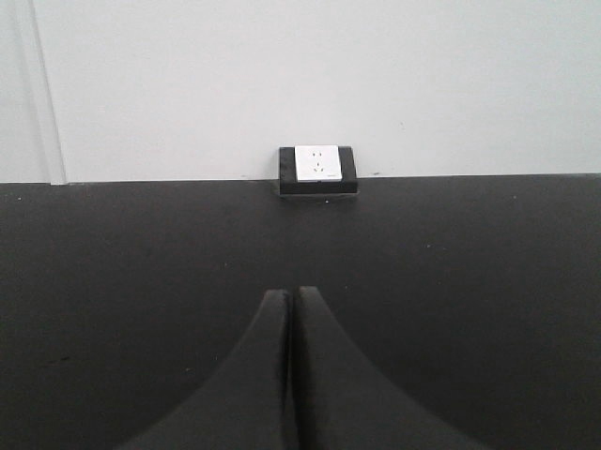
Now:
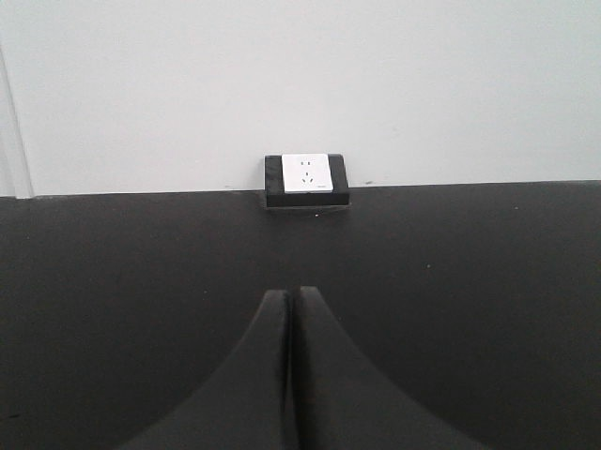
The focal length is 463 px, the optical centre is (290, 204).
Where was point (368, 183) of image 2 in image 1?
[376, 174]
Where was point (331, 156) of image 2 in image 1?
[340, 147]
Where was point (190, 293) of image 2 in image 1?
[211, 267]
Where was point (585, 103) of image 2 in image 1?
[584, 100]
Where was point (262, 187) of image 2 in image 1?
[276, 177]
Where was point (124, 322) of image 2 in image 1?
[154, 289]
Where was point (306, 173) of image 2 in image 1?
[317, 164]
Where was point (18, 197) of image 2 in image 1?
[52, 183]
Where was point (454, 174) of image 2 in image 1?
[458, 167]
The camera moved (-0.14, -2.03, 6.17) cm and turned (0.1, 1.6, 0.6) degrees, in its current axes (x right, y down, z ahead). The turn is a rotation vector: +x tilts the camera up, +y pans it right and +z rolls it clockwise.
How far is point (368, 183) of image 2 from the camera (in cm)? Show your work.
Match in image 1: (376, 174)
Lens distortion: small
Without the rotation = (376, 174) rotated by (-0.1, -1.6, -0.6) degrees = (362, 174)
Disparity in y = 174 - 183 = -9 px, too small to triangulate
Depth ≈ 89.8 cm
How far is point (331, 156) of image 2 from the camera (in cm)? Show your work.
Match in image 1: (340, 147)
Lens distortion: small
Without the rotation = (340, 147) rotated by (-0.1, -1.6, -0.6) degrees = (326, 148)
Disparity in y = 148 - 156 = -8 px, too small to triangulate
Depth ≈ 85.4 cm
